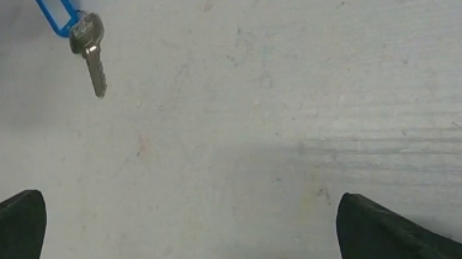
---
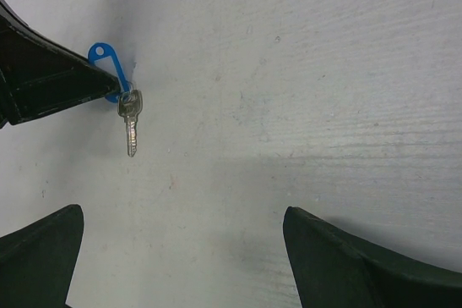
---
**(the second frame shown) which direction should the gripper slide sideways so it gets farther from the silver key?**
right

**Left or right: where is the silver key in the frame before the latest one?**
left

